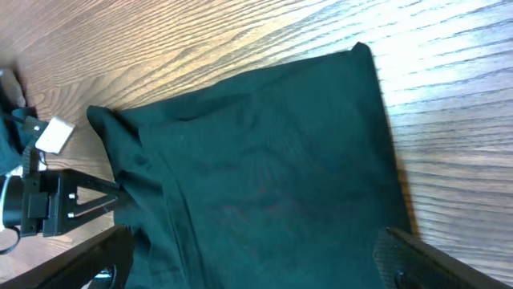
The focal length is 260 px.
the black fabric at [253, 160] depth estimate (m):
0.250
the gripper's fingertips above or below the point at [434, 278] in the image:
above
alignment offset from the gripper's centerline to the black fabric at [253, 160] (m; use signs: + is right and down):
[-0.001, 0.048]
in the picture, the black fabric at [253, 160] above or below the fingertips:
above
